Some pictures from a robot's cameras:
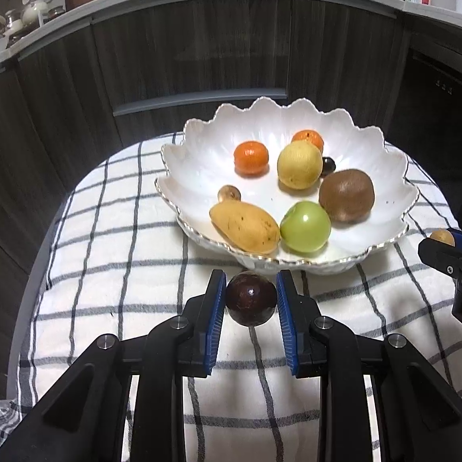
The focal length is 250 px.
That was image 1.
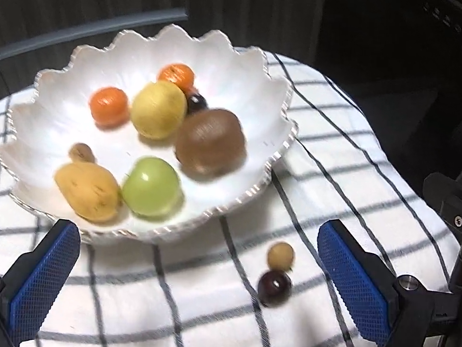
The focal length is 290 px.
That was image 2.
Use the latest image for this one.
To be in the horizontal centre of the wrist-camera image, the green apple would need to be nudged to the right.
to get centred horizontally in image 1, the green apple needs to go left.
